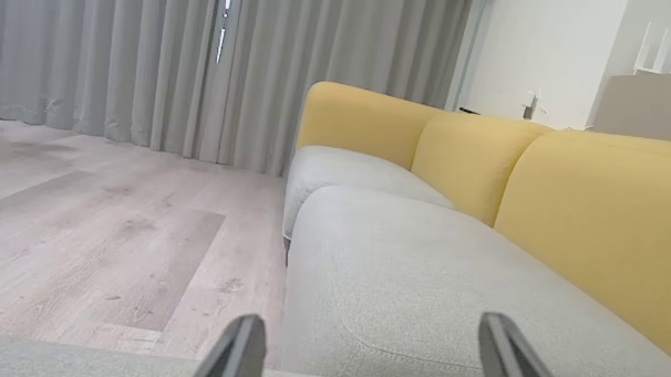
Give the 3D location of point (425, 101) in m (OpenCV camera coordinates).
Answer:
(0.603, -0.571, 3.733)

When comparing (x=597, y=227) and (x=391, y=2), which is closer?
(x=597, y=227)

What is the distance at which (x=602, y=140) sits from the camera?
1.323 meters

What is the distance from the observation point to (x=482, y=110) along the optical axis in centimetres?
296.5

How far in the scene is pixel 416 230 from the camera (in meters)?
1.106

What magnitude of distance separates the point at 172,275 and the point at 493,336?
1.568 m

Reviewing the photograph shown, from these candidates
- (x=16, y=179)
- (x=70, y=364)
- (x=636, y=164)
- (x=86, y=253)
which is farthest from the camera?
(x=16, y=179)

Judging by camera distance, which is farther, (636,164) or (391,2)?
(391,2)

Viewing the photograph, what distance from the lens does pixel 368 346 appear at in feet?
1.987

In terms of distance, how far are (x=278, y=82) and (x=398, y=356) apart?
3.201 metres

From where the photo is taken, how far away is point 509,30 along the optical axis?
2851 mm

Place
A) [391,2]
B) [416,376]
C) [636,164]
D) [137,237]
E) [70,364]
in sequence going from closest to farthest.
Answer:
[70,364], [416,376], [636,164], [137,237], [391,2]

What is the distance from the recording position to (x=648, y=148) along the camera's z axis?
1.129m

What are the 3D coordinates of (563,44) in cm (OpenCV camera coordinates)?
(90.4, -56.7, 222.3)

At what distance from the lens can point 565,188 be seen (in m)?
1.330

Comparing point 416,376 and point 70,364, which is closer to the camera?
point 70,364

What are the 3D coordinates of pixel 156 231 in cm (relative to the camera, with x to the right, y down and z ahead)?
(-62.5, 15.5, 193.6)

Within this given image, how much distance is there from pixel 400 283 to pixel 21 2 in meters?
3.530

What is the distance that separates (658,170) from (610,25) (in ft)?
3.415

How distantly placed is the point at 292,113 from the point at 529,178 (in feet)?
7.632

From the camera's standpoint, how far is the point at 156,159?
327.8 centimetres

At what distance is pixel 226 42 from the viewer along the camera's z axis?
11.786ft

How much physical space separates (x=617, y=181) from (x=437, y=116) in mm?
1687
